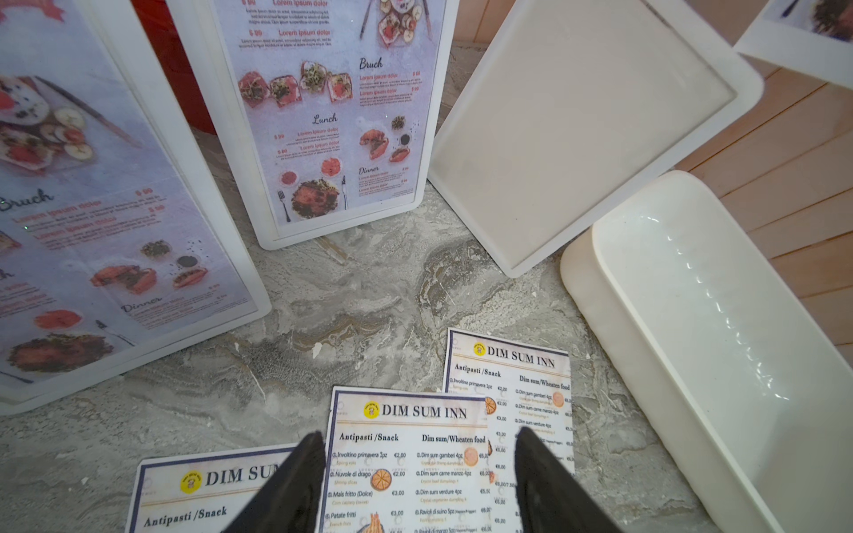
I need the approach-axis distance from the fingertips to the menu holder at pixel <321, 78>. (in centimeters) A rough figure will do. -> 16cm
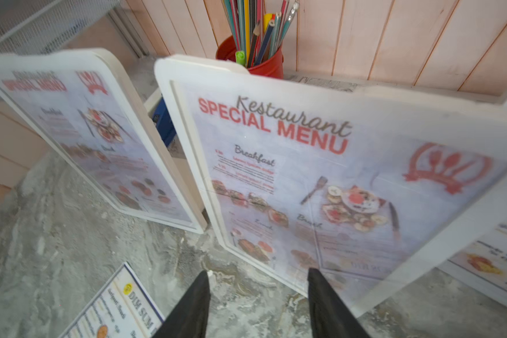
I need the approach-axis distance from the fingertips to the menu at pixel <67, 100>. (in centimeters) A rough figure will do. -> 11cm
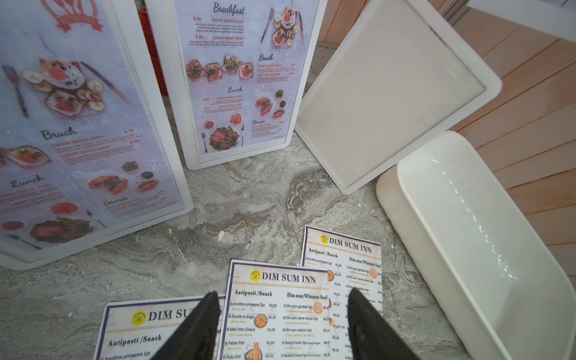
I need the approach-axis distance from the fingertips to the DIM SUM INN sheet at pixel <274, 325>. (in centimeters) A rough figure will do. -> 9cm
